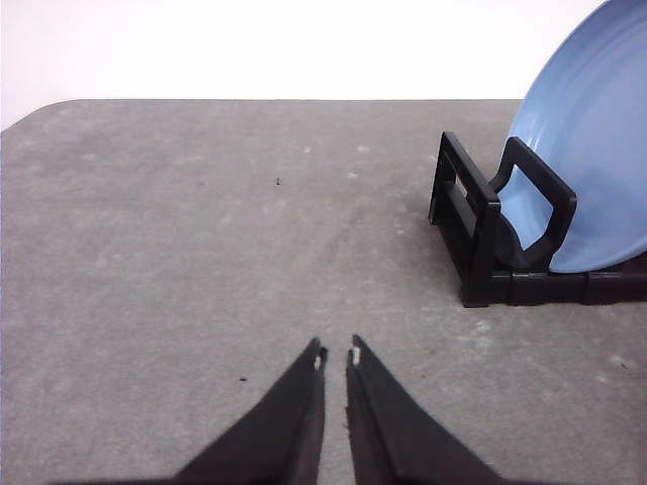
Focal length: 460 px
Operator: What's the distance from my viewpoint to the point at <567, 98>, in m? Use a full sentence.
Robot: From the lens, the point at <567, 98> is about 0.37 m away.
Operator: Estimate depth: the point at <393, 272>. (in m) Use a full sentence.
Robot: Seen from the camera, the point at <393, 272> lies at a depth of 0.34 m.
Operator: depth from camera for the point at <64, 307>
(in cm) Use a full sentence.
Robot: The camera sees the point at <64, 307> at a depth of 30 cm.
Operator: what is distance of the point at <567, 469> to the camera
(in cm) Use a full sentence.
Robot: The point at <567, 469> lies at roughly 21 cm from the camera.
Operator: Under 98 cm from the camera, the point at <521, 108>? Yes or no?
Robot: yes
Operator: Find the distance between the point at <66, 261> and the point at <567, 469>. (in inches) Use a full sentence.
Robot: The point at <66, 261> and the point at <567, 469> are 14 in apart.
